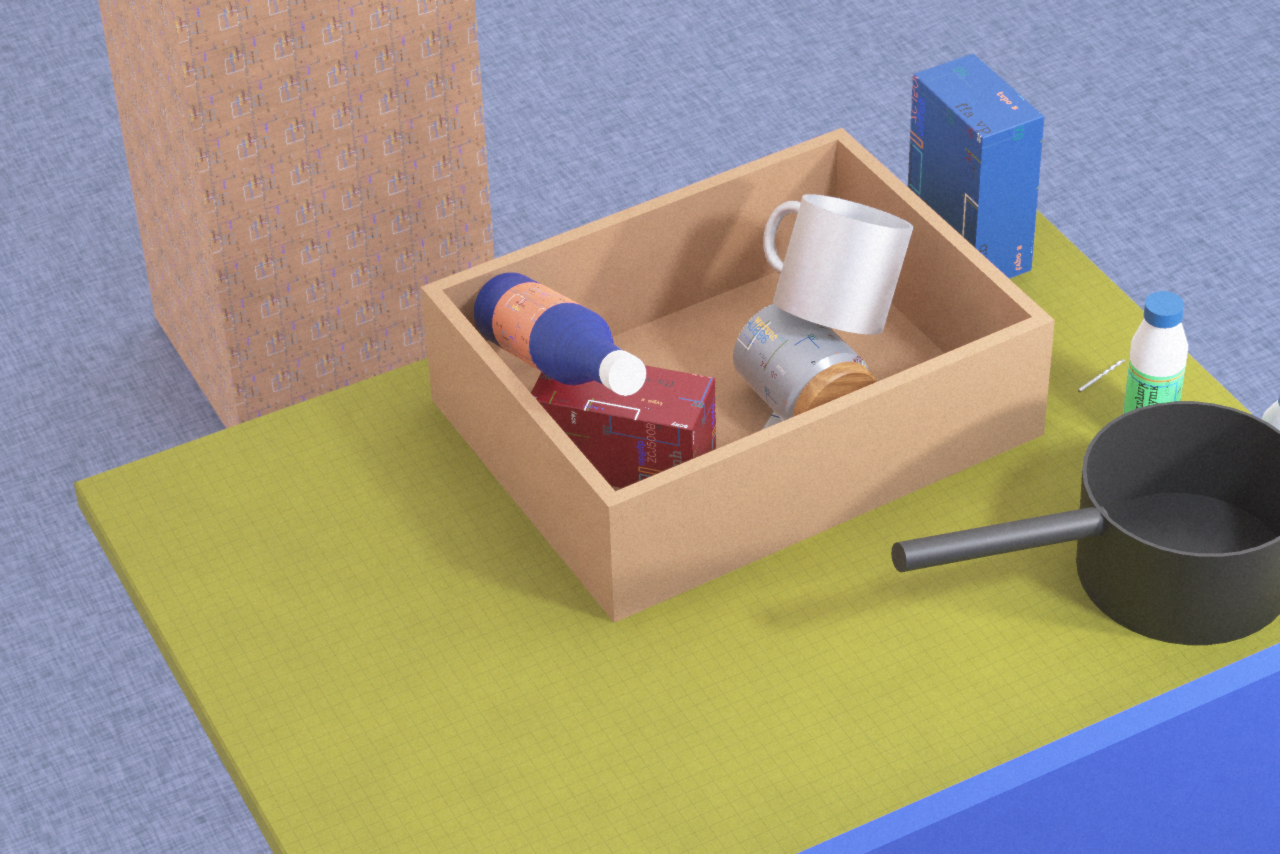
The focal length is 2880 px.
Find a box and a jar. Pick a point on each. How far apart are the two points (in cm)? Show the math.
Box: at (977, 158), depth ≈ 236.6 cm
Jar: at (796, 362), depth ≈ 227.6 cm
Gap in the image plane ≈ 22.9 cm
Depth gap = 236.6 - 227.6 = 9.0 cm
Straight-line distance = √(gap in the image plane² + depth gap²) = √(22.9² + 9.0²) = 24.6 cm
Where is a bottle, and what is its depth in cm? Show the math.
Pixel: (554, 334)
Edge pixels: (542, 371), (579, 304)
Apparent size = √((579 - 542)² + (371 - 304)²) = 77 px
True size ≈ 5.9 cm
Depth = focal length · true size / apparent size = 2880 · 5.9 / 77 = 220.7 cm
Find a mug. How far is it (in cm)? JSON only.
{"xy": [838, 262], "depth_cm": 224.6}
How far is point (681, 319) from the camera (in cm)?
243.5
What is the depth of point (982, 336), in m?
2.325
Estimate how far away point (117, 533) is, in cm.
226.2
